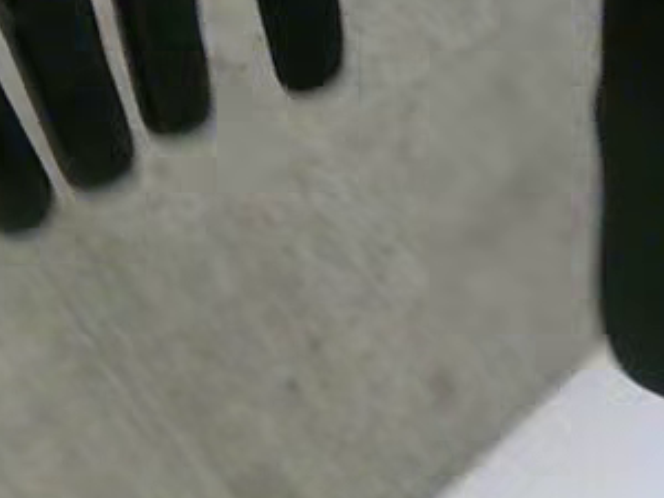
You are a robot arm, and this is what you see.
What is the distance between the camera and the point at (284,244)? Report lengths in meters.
0.715 m.
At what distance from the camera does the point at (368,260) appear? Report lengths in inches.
29.3 in.
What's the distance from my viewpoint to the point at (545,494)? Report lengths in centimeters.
61.9 cm.
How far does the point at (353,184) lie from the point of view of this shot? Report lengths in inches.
29.7 in.
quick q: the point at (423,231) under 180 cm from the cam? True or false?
True.
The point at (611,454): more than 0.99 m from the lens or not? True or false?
False.
